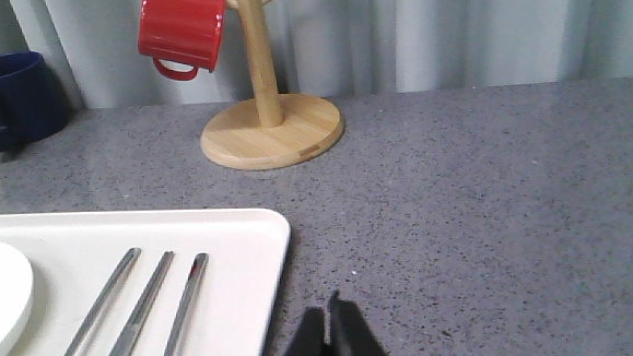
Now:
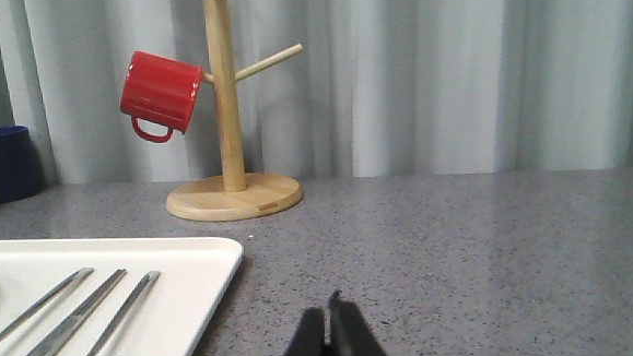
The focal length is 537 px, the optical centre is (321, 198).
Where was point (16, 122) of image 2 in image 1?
[29, 45]
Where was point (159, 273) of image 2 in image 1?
[207, 258]
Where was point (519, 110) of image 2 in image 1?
[595, 5]
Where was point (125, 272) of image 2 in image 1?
[172, 255]
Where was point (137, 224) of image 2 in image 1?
[174, 175]
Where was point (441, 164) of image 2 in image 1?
[496, 70]
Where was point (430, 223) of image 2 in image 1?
[487, 171]
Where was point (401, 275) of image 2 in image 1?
[459, 259]
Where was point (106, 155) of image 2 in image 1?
[129, 75]
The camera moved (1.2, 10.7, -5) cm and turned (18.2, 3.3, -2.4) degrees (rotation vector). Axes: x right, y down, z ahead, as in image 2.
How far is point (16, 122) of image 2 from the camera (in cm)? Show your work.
Same point in image 1: (29, 45)
Lens distortion: small
With the camera's turn undone = (29, 45) rotated by (-18.2, -3.3, 2.4) degrees = (4, 205)
Parallax in y = 205 - 122 = 83 px
Pixels from centre = 205 - 198 = 7 px
Depth = (focal length · move down - pixels from centre · move ahead) / parallax = (537 · 10.7 - 7 · (-5)) / 83 = (5745.9 - (-35)) / 83 = 5780.9 / 83 = 69.6 cm
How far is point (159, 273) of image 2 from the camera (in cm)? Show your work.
Same point in image 1: (207, 258)
Lens distortion: small
With the camera's turn undone = (207, 258) rotated by (-18.2, -3.3, 2.4) degrees = (155, 440)
Parallax in y = 440 - 273 = 167 px
Pixels from centre = 440 - 198 = 242 px
Depth = (focal length · move down - pixels from centre · move ahead) / parallax = (537 · 10.7 - 242 · (-5)) / 167 = (5745.9 - (-1210)) / 167 = 6955.9 / 167 = 41.7 cm
